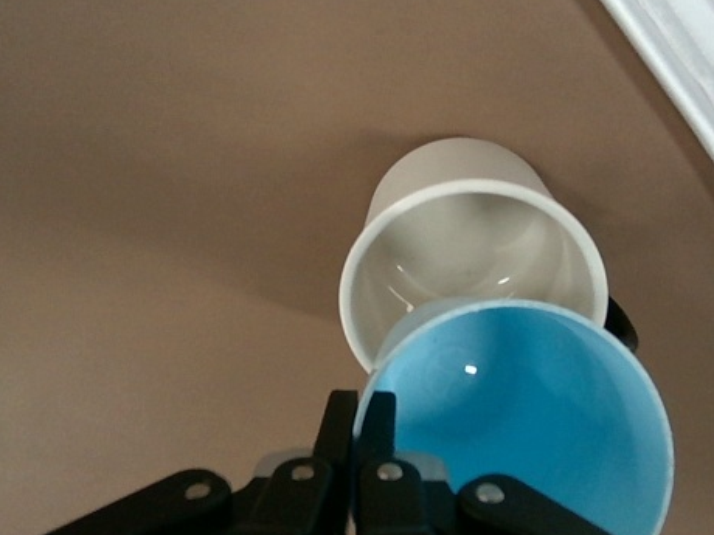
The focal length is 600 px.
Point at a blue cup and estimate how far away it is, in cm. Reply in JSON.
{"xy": [520, 388], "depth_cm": 20.2}
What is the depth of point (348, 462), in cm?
13.0
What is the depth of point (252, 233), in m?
0.297
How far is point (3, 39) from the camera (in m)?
0.269
